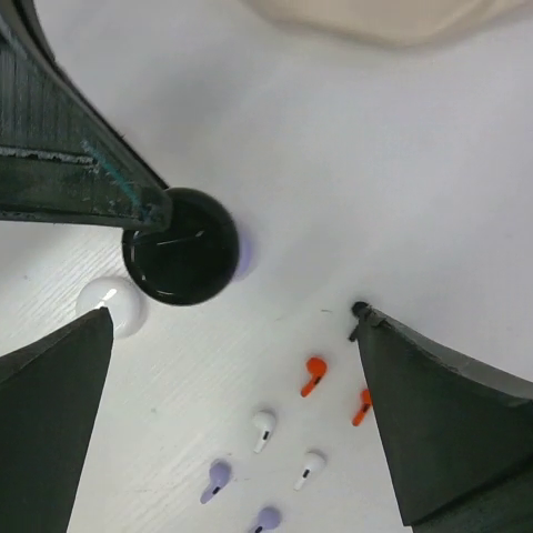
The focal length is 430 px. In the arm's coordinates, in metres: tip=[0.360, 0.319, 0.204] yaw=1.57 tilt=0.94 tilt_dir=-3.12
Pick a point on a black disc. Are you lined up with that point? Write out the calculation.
Black disc: pixel (181, 265)
Spot straight below the gripper: (240, 300)
Error right in the picture ≈ -0.021 m
Error up in the picture ≈ 0.018 m
Picture right, in the arm's axes = (cos(yaw), sin(yaw)) = (cos(1.57), sin(1.57)) = (0.001, 1.000)
Picture up, in the arm's axes = (-sin(yaw), cos(yaw)) = (-1.000, 0.001)
Move = error right × picture right + error up × picture up = -0.021 × (0.001, 1.000) + 0.018 × (-1.000, 0.001) = (-0.018, -0.021) m
Target = tip + move = (0.360, 0.319) + (-0.018, -0.021) = (0.342, 0.298) m
Length of the move = √((-0.018)² + (-0.021)²) = 0.028 m
Lined up (within 0.02 m)? 0.028 ≥ 0.02, so no
